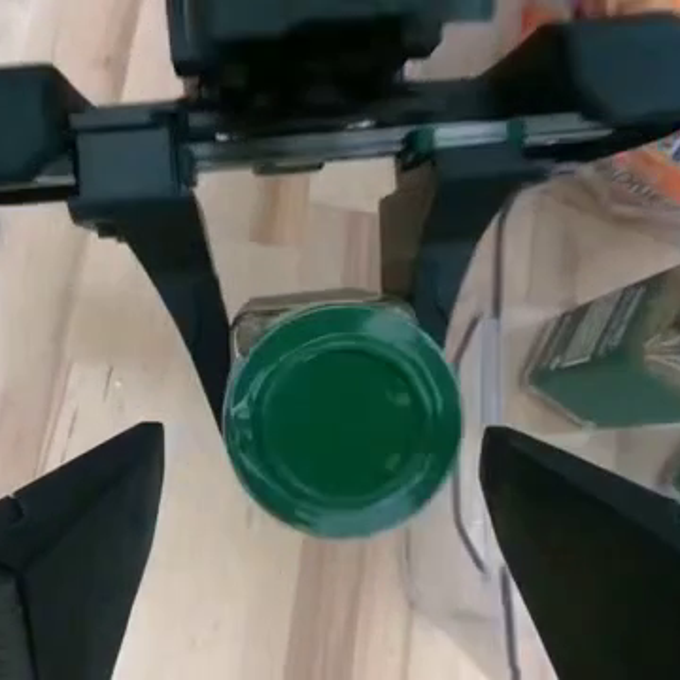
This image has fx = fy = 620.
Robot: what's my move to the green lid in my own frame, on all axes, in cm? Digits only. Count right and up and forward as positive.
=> 0.2, 0.0, 0.9
